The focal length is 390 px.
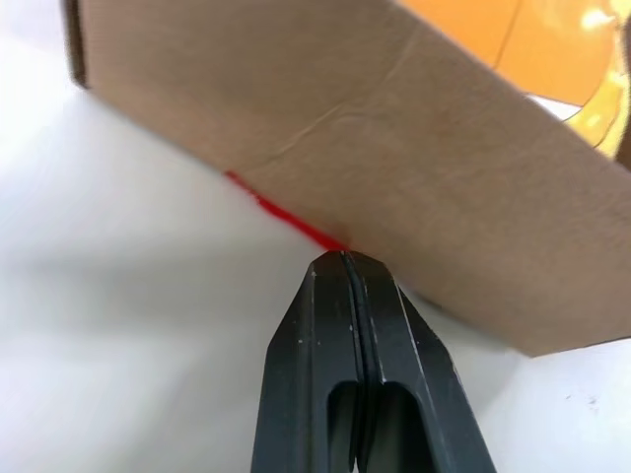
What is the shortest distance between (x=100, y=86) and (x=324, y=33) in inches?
2.53

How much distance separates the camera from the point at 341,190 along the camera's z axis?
8.2cm

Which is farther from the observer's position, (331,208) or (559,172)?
(331,208)

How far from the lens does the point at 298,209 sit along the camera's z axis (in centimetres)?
9.3

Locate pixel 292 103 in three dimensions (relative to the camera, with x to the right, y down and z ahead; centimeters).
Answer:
(-0.4, -2.4, 6.9)

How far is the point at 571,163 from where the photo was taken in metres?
0.06

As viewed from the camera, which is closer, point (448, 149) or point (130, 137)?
point (448, 149)

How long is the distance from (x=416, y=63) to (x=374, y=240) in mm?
45

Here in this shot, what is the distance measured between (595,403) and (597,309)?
6.7 cm

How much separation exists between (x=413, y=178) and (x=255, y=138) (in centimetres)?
3.3

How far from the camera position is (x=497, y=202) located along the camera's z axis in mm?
71

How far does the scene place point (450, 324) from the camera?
0.12 metres

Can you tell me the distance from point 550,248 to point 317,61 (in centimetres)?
5.7

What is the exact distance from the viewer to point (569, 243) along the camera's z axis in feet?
0.24

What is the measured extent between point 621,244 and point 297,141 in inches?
2.47

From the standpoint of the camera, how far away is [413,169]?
0.232 feet

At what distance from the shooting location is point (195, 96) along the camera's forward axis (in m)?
0.08

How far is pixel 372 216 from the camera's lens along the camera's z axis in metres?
0.09

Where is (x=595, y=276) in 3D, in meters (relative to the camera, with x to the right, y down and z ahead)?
(0.058, 0.008, 0.078)

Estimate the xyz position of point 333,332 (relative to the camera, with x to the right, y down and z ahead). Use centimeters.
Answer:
(0.3, 1.5, 6.3)
